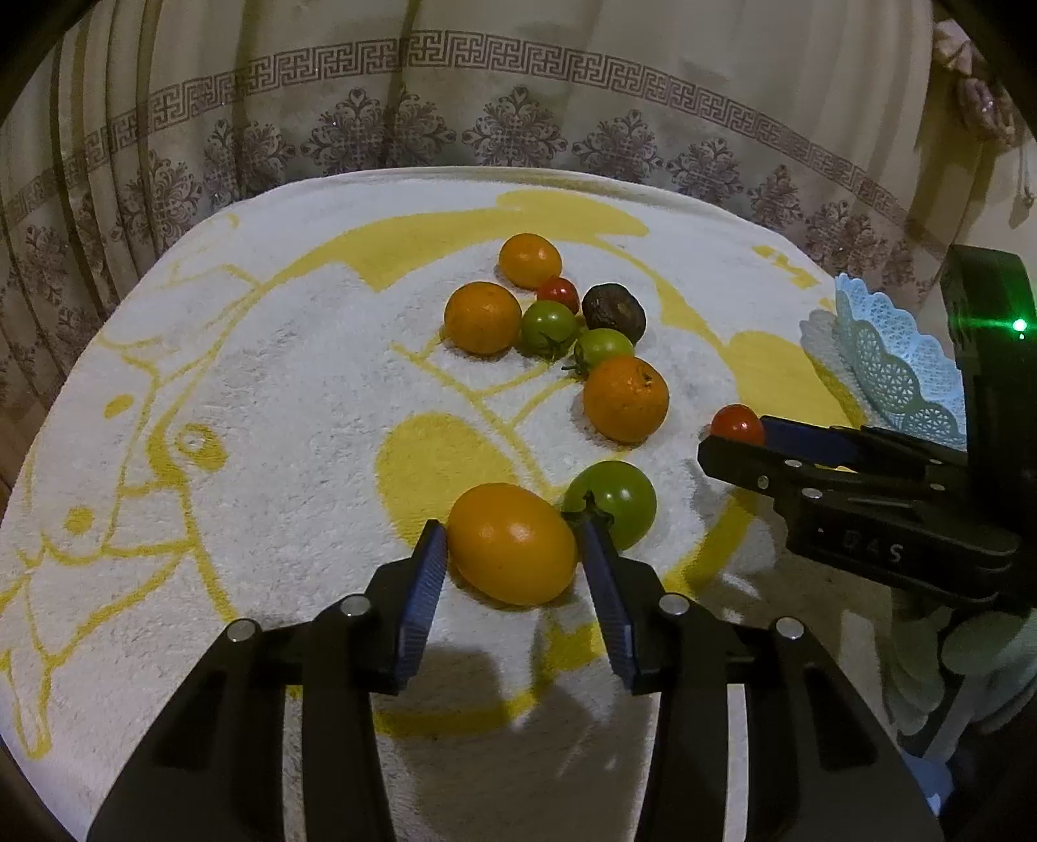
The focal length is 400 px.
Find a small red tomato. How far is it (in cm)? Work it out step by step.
Pixel: (559, 293)
Opposite edges: (542, 285), (579, 300)
Size in pixels = sqrt((579 - 542)^2 + (300 - 285)^2) = 40 px
Real size ≈ 2.3 cm
Distance = focal length * real size / size in pixels = 400 * 2.3 / 40 = 23.0 cm
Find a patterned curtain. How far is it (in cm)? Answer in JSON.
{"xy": [519, 98], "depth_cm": 37.3}
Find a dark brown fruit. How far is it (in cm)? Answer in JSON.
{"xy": [614, 313], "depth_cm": 20.7}
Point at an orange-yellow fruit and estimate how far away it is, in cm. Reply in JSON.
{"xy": [512, 545], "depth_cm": 10.9}
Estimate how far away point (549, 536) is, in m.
0.113
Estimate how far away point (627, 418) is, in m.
0.161
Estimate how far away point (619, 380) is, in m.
0.160
